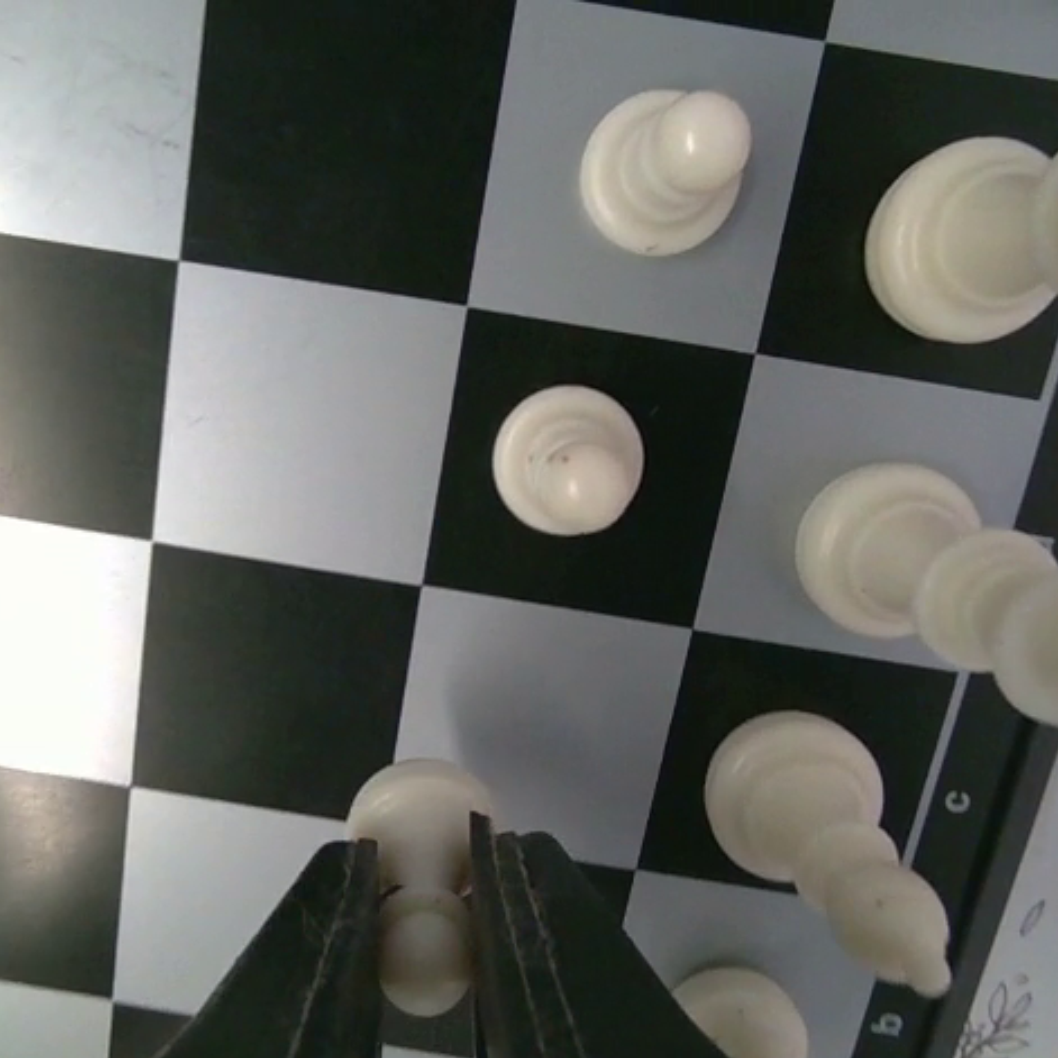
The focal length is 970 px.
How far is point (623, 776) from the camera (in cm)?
11.6
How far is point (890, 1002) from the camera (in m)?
0.122
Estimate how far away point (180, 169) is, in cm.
10.2
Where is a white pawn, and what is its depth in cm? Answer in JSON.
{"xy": [670, 147], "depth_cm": 8.0}
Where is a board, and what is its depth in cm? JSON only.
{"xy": [21, 315], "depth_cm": 10.7}
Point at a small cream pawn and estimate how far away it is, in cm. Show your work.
Pixel: (412, 807)
Edges: (395, 1004), (427, 759)
Size in the image = sqrt((427 - 395)**2 + (1004 - 759)**2) = 247 px
Real size ~ 2.4 cm
Depth = focal length * real size / size in the image = 970 * 2.4 / 247 = 9.4 cm
